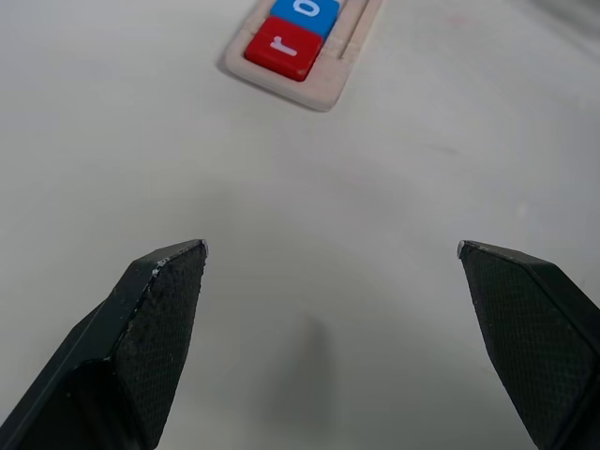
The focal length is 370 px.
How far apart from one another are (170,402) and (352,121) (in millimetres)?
144

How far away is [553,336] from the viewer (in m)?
0.064

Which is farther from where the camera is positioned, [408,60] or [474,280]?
[408,60]

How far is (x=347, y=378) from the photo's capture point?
12.6 cm

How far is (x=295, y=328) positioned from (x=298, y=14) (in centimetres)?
15.7

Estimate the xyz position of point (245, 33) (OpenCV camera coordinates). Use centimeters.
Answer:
(-2.8, -9.7, 18.5)

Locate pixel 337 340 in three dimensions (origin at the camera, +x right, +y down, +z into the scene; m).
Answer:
(0.013, 0.041, 0.131)

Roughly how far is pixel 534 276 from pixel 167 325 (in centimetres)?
7.2

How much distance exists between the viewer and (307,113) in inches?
6.93

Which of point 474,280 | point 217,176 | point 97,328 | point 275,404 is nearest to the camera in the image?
point 97,328

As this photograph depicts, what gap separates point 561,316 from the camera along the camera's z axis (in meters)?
0.063

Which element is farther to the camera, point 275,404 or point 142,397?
point 275,404

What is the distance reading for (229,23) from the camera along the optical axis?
189 mm

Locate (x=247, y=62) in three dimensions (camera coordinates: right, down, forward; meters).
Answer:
(-0.025, -0.079, 0.178)

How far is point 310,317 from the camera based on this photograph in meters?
0.132

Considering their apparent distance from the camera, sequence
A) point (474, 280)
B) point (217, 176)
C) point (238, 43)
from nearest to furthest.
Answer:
point (474, 280)
point (217, 176)
point (238, 43)

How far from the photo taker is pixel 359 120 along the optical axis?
0.178 metres

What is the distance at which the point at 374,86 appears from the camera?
189 millimetres

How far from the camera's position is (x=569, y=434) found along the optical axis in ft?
0.199

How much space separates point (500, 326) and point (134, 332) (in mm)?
75

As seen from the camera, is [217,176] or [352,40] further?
[352,40]

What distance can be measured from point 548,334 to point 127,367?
0.073 m

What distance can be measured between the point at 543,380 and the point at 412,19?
217 millimetres
